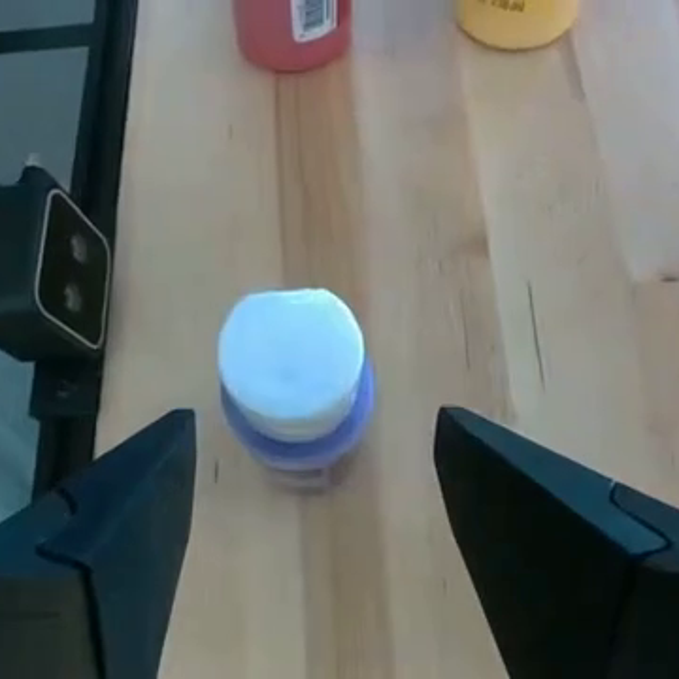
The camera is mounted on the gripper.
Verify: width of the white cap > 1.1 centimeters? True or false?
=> True.
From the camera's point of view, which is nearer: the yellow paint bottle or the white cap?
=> The white cap.
